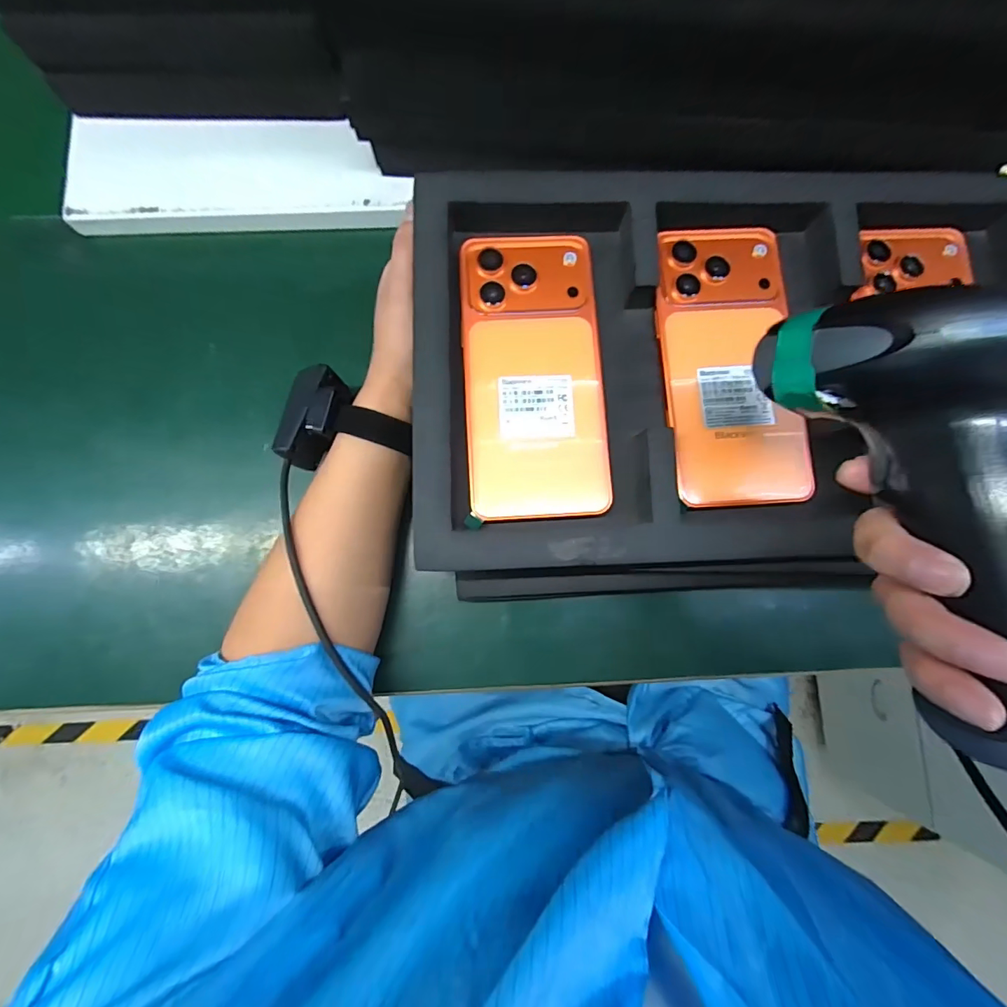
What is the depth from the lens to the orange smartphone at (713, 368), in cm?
26.2
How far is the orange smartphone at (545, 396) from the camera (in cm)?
25.7
